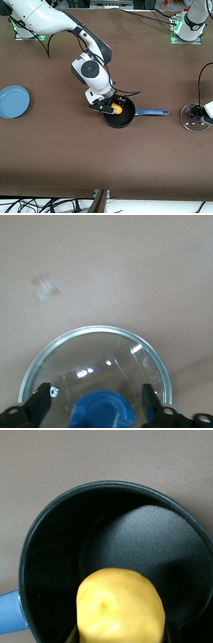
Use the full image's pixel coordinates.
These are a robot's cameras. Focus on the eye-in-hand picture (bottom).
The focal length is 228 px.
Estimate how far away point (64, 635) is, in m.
0.134
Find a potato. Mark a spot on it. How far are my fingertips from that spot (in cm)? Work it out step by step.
Where the fingertips would meet: pixel (123, 632), depth ≈ 16.4 cm
Potato: pixel (120, 627), depth ≈ 13.2 cm
Forward = object depth − fingertip depth = 13.2 − 16.4 = -3.2 cm
Right of the fingertips ≈ 0.0 cm
Down from the fingertips ≈ -1.4 cm
Straight-line distance = √(forward² + right² + down²) = √((-3.2)² + 0.0² + (-1.4)²) = 3.5 cm
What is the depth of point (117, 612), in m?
0.133
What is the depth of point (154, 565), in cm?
22.7
